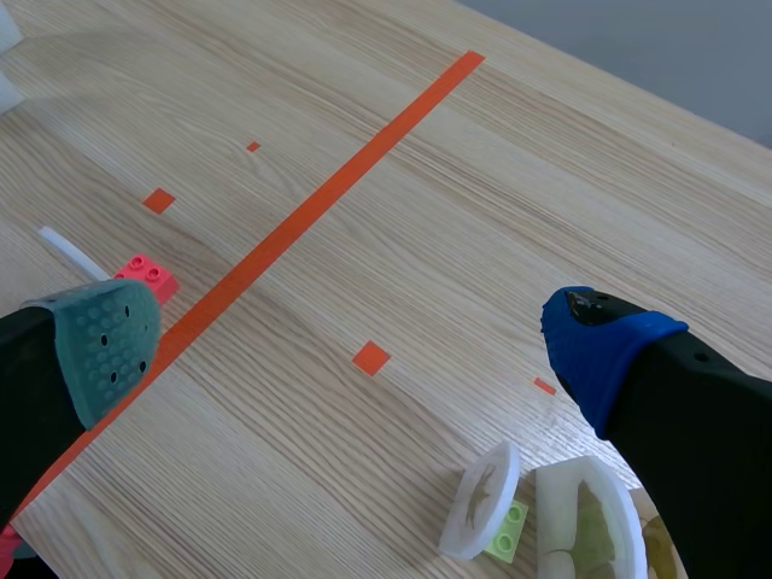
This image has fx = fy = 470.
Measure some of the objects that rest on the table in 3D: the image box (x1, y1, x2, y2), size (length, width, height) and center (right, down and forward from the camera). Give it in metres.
1. white plastic object: [439, 441, 520, 560], [0.057, 0.015, 0.090], [0.047, 0.113, 0.249] m

